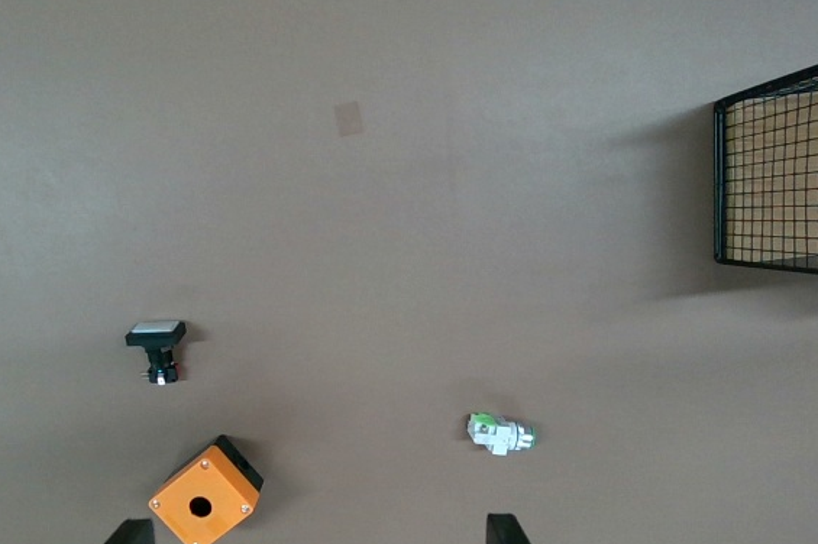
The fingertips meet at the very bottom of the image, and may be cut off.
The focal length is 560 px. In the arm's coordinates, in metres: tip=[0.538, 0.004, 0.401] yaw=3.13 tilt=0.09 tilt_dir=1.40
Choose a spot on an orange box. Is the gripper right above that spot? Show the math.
Orange box: pixel (207, 498)
Where the gripper would land: (354, 307)
Error right in the image ≈ -0.143 m
Error up in the image ≈ -0.172 m
Image right, in the arm's axes = (cos(yaw), sin(yaw)) = (cos(3.13), sin(3.13)) = (-1.000, 0.012)
Image up, in the arm's axes = (-sin(yaw), cos(yaw)) = (-0.012, -1.000)
Move = error right × image right + error up × image up = -0.143 × (-1.000, 0.012) + (-0.172) × (-0.012, -1.000) = (0.145, 0.170) m
New position = tip + move = (0.538, 0.004) + (0.145, 0.170) = (0.683, 0.174) m
Distance to move = √(0.145² + 0.170²) = 0.223 m
Lined up (within 0.02 m)? 0.223 ≥ 0.02, so no
